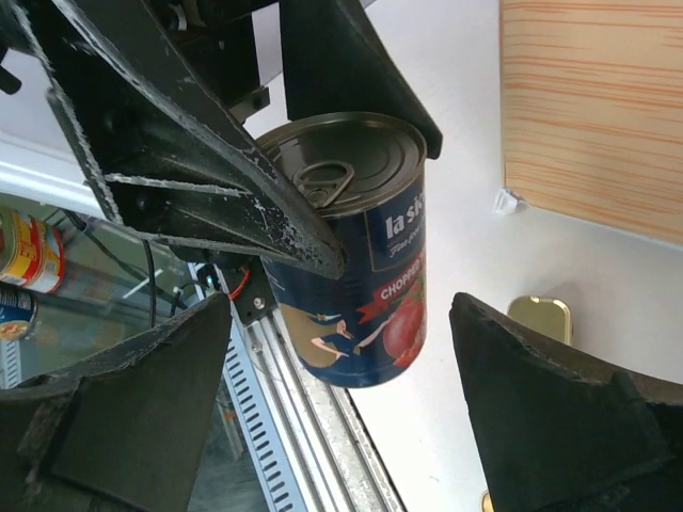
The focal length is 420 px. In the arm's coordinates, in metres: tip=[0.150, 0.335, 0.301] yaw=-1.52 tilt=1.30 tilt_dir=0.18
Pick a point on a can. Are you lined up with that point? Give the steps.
Can: pixel (354, 162)
Spot straight below the gripper: (345, 306)
Gap right in the image ≈ 0.012 m
Gap up in the image ≈ 0.045 m
Image right, in the arm's axes = (cos(yaw), sin(yaw)) = (cos(-1.52), sin(-1.52)) = (0.051, -0.999)
Image up, in the arm's axes = (-sin(yaw), cos(yaw)) = (0.999, 0.051)
Move = gap right × image right + gap up × image up = 0.012 × (0.051, -0.999) + 0.045 × (0.999, 0.051) = (0.046, -0.010) m
New position = tip + move = (0.150, 0.335) + (0.046, -0.010) = (0.196, 0.325) m
Distance to move = √(0.046² + (-0.010)²) = 0.047 m
Lined up (within 0.02 m)? 0.047 ≥ 0.02, so no
